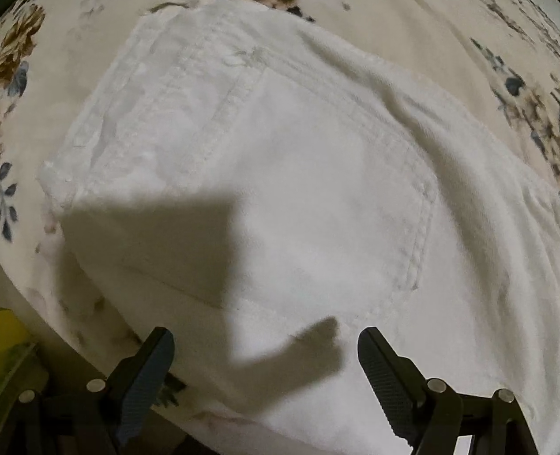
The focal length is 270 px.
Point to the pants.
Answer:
(284, 185)

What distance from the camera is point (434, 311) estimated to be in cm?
15.3

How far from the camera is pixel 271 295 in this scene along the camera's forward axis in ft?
0.42

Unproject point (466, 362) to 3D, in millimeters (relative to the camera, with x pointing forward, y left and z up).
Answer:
(151, -145, -97)

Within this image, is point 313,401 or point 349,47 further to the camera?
point 349,47

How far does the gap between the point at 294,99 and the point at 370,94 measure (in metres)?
0.06

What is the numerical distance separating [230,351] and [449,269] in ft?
0.50

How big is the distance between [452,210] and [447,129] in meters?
0.06

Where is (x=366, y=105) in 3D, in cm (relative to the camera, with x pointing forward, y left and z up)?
(16.3, -5.9, 8.3)

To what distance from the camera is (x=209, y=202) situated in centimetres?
13.0

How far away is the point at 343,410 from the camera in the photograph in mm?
121

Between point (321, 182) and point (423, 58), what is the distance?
168 mm

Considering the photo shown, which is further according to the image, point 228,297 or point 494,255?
point 494,255

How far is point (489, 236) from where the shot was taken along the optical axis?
15.7 cm

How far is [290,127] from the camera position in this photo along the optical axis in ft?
0.50

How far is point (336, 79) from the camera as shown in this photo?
16.2cm

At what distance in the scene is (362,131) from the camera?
0.16 m

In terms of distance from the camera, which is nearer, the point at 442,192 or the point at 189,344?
the point at 189,344
